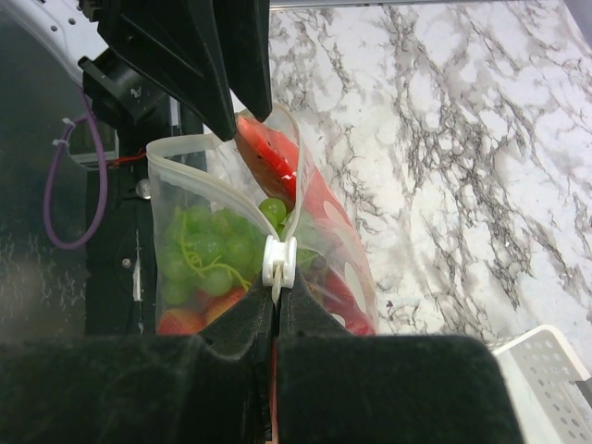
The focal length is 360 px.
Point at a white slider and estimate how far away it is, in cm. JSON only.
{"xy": [279, 259], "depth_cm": 11.9}
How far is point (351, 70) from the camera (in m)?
0.586
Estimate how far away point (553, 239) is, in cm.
51.4
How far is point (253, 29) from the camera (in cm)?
20.3
